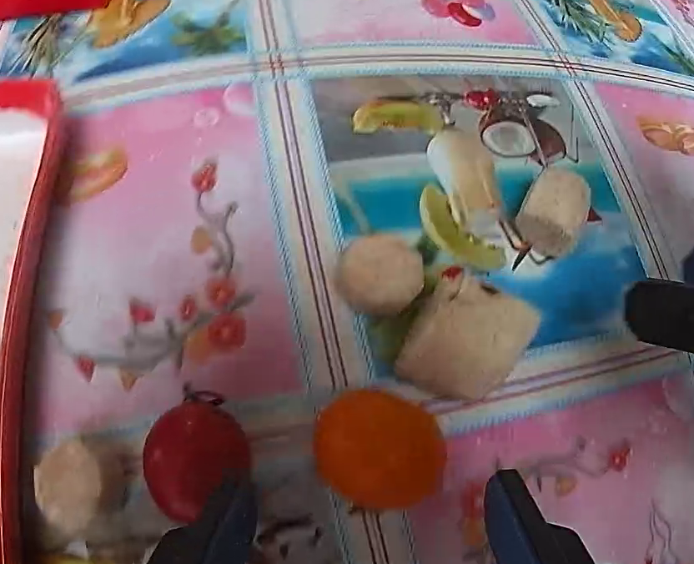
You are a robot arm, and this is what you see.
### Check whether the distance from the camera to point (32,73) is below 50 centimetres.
Yep

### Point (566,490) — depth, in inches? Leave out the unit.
5.9

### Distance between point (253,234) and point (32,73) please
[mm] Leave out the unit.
145

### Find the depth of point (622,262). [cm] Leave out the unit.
19.0

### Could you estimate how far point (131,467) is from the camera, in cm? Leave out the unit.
13.8

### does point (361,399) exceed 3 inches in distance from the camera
Yep

